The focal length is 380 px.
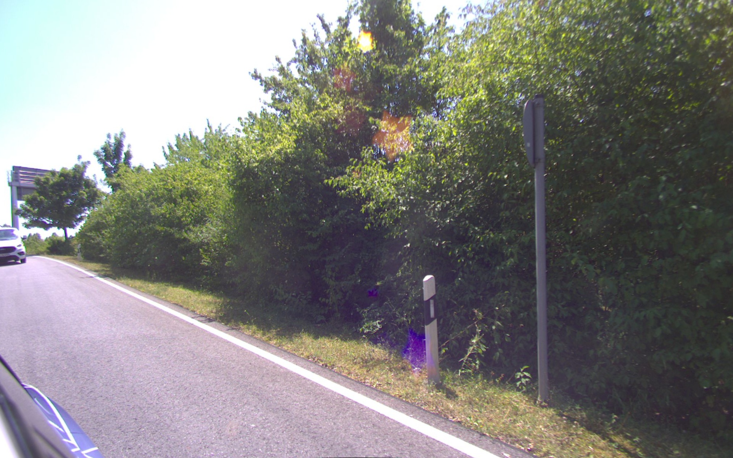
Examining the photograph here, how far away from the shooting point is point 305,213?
23.4 ft

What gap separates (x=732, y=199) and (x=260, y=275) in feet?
24.3

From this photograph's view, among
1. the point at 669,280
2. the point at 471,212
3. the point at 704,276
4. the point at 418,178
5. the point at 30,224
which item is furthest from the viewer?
the point at 30,224

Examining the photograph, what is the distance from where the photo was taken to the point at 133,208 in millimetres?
16028

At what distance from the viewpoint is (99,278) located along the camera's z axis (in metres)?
12.6

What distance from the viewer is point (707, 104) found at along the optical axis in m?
3.17

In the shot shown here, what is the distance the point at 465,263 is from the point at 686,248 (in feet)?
7.70

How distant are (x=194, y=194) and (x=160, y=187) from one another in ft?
4.15

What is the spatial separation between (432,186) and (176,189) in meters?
11.6

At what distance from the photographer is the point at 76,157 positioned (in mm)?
32547

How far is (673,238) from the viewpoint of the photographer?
354 centimetres

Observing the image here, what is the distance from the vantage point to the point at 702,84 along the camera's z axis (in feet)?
11.0

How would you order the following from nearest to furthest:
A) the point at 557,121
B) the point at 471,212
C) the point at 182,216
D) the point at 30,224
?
the point at 557,121
the point at 471,212
the point at 182,216
the point at 30,224

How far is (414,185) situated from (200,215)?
9.37m

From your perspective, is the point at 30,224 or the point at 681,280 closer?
the point at 681,280

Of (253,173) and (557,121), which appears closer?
(557,121)

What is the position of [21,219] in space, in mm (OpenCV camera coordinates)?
(-28514, -700, 32033)

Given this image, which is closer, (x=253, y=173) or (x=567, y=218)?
(x=567, y=218)

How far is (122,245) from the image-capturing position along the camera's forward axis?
15953 millimetres

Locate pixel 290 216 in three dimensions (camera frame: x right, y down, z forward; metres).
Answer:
(-1.38, -0.21, 7.51)

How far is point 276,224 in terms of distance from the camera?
316 inches

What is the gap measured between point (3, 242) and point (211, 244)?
18493mm

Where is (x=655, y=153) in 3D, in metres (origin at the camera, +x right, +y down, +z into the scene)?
(2.74, -0.67, 3.54)
